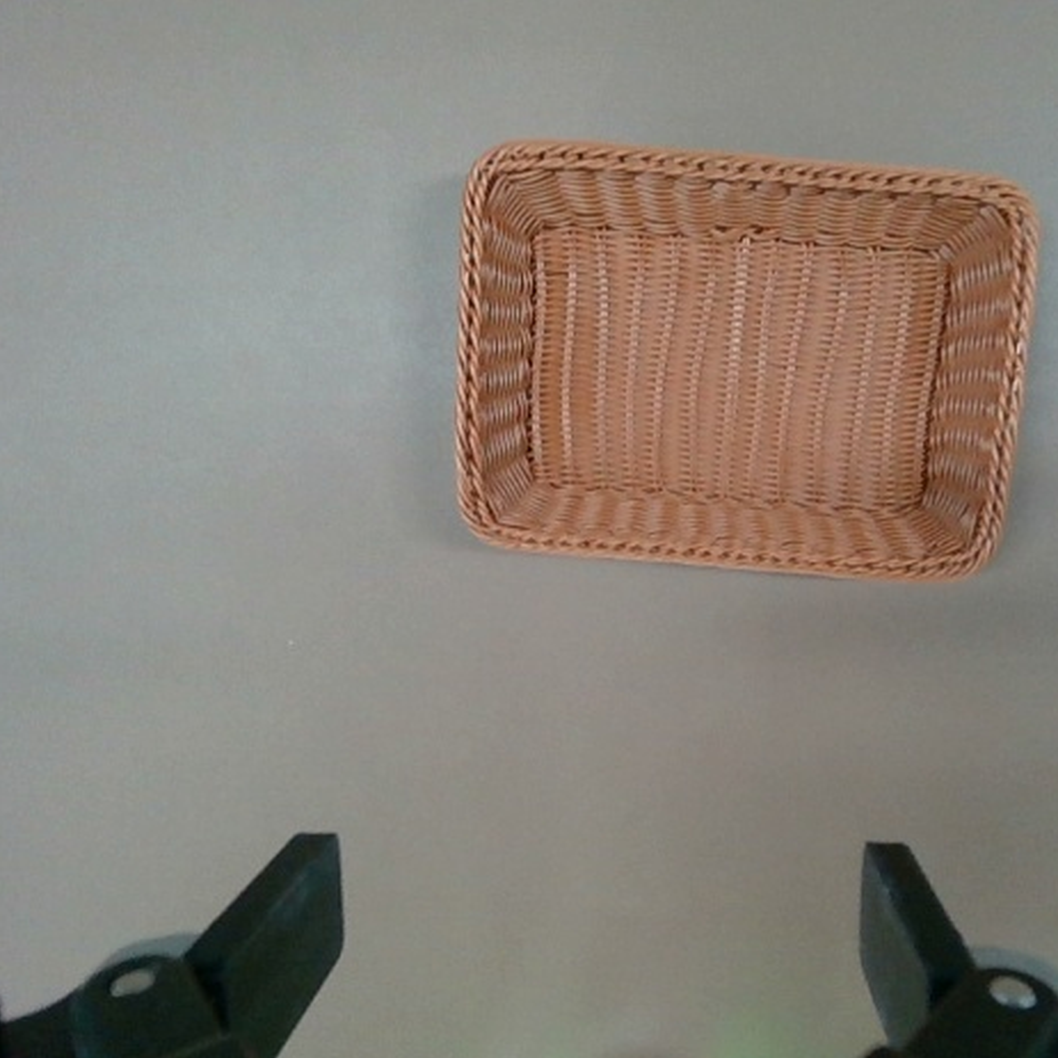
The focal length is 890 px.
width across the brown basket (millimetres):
342
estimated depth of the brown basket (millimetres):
596
